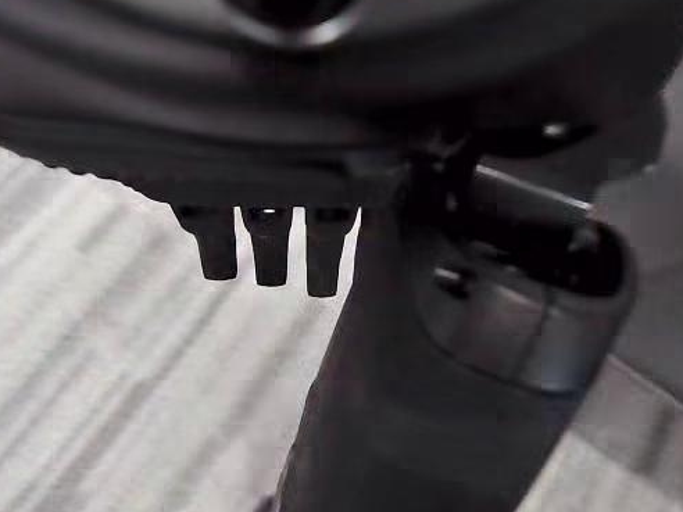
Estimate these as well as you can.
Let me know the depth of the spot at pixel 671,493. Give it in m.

0.765 metres

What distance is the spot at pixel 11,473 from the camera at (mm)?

561 millimetres

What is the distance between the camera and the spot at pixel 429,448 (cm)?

7.1 centimetres

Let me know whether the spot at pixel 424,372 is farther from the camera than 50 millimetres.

yep

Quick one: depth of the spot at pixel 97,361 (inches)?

24.6 inches

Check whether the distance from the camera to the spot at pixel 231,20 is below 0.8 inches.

nope

